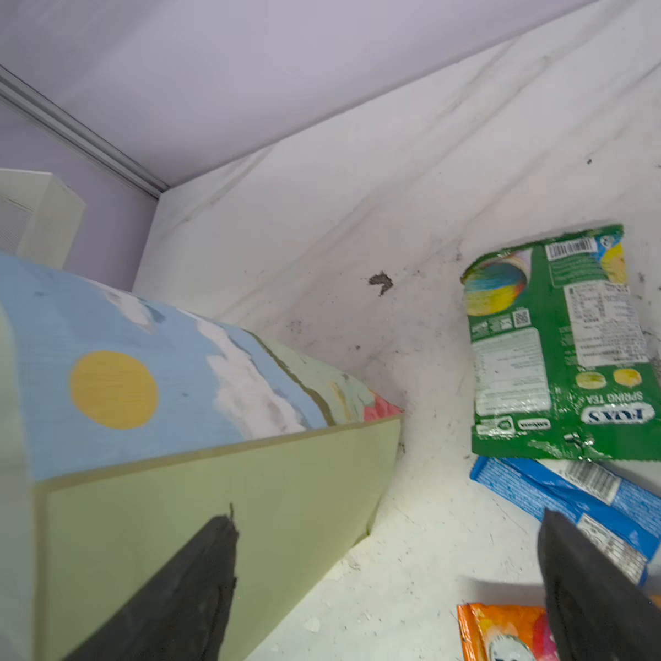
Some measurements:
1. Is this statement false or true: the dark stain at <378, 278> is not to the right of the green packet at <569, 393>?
true
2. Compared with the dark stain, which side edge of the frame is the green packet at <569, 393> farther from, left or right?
left
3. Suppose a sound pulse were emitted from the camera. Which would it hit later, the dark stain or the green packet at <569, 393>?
the dark stain
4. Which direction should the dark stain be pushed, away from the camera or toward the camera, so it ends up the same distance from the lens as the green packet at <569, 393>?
toward the camera
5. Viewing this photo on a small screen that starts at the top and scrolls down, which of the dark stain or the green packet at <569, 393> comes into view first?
the dark stain
